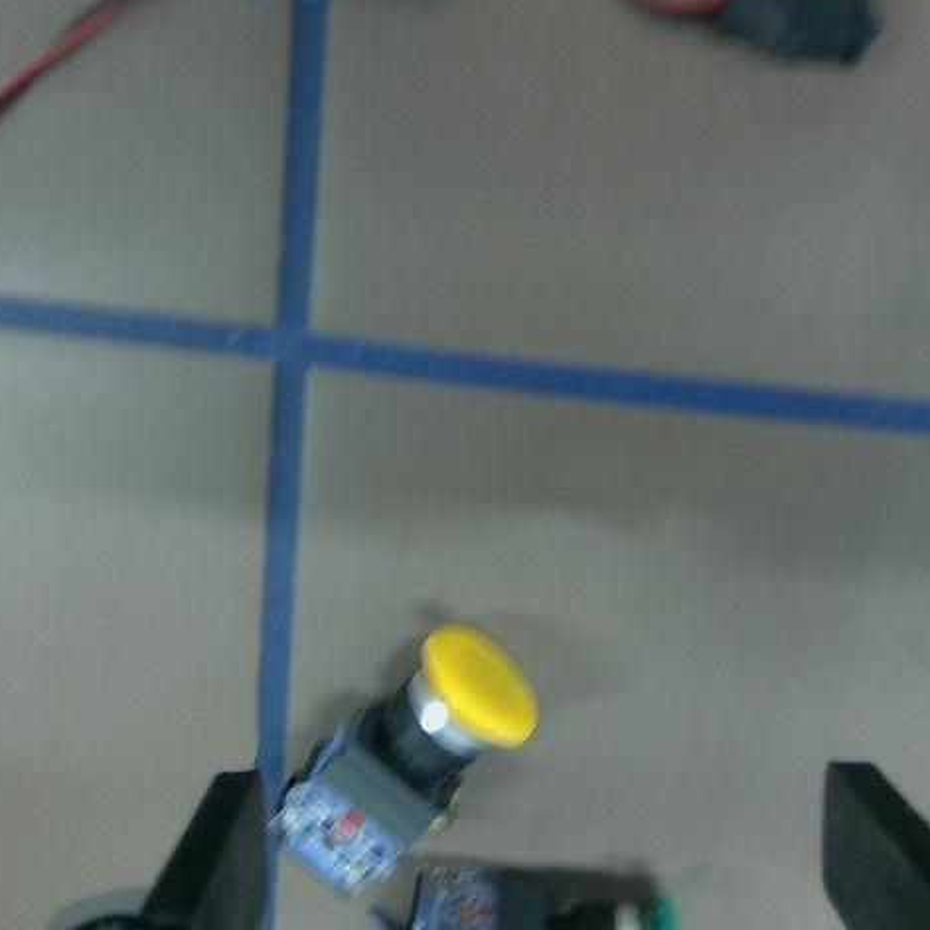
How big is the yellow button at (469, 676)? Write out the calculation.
Physical size ≈ 3.8 cm
Edge pixels: (429, 636), (528, 735)
Size in pixels = √((528 − 429)² + (735 − 636)²) = 140 px
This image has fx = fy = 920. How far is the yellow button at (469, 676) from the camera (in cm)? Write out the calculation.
Depth = focal length × physical size / size in pixels = 920 × 3.8 / 140 = 25.0 cm
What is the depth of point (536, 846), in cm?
28.6
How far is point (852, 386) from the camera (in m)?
0.254
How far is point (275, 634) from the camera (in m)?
0.280
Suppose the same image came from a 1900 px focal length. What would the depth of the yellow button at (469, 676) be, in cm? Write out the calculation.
Depth = focal length × physical size / size in pixels = 1900 × 3.8 / 140 = 51.6 cm
